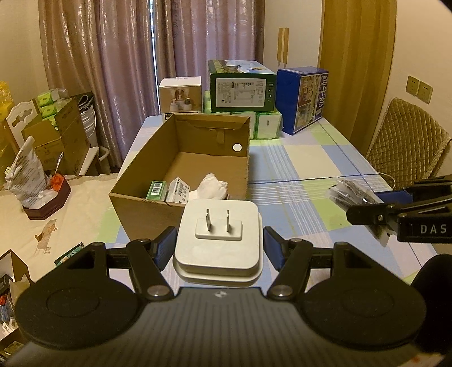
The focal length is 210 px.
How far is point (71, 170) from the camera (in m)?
0.995
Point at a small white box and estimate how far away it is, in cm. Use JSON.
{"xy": [180, 94], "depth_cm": 60.9}
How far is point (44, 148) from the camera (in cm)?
84.5
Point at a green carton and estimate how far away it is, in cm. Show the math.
Position in the image: (157, 190)
Edges: (148, 189), (166, 191)
Size in the image = sqrt((166 - 148)^2 + (191 - 189)^2) = 18 px
Actual size ≈ 3.7 cm
Depth = focal length * actual size / size in the image = 210 * 3.7 / 18 = 43.2 cm
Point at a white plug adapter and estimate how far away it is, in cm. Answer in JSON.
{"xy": [219, 237], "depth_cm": 12.7}
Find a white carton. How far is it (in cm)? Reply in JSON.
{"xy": [177, 193], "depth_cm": 43.6}
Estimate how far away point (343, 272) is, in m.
0.063
